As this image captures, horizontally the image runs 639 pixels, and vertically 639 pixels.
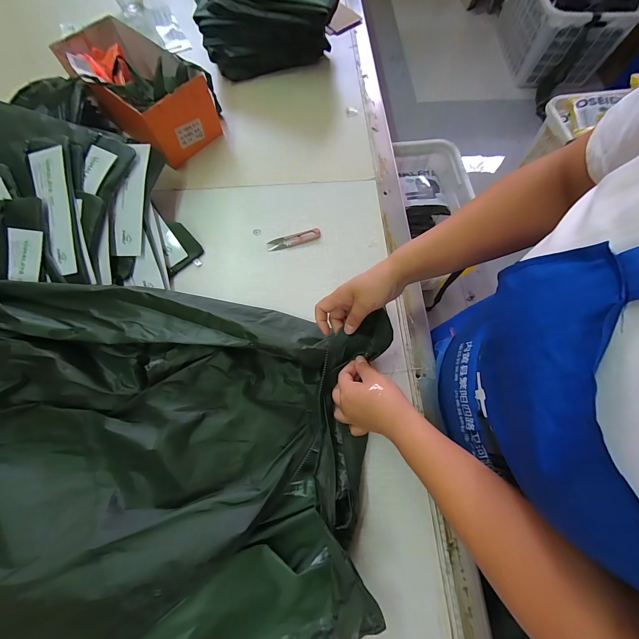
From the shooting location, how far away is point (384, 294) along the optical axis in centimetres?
37.5

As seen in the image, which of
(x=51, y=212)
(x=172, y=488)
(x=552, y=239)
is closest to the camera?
(x=552, y=239)

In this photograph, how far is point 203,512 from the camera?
37.0 centimetres

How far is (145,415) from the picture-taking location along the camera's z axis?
1.359 ft

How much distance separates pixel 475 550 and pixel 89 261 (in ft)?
2.05

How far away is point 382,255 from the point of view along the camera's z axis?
54.6 cm

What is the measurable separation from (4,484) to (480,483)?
1.980 ft

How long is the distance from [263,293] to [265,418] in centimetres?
21.4

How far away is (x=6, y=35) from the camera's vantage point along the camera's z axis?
1.11 meters

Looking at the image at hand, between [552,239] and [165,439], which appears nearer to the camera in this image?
[552,239]

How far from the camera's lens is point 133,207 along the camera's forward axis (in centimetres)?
50.1

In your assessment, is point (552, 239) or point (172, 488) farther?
point (172, 488)

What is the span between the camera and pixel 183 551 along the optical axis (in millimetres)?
341

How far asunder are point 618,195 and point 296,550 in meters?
0.48

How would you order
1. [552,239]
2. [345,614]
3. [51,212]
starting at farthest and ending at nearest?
[51,212] → [345,614] → [552,239]

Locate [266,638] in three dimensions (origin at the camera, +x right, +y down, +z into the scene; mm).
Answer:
(-65, 389, 352)

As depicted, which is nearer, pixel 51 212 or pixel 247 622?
pixel 247 622

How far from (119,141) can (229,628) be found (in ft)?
2.43

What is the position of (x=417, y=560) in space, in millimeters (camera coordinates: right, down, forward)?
(129, 317, 380)

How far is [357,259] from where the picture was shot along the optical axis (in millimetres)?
539

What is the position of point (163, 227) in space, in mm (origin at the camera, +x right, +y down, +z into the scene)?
(-283, -167, 524)

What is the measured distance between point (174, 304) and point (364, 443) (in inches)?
13.23

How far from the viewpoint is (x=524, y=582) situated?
210 mm
